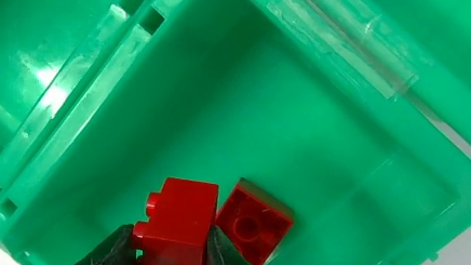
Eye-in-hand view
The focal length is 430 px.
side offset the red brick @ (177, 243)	Right by 0.4 cm.
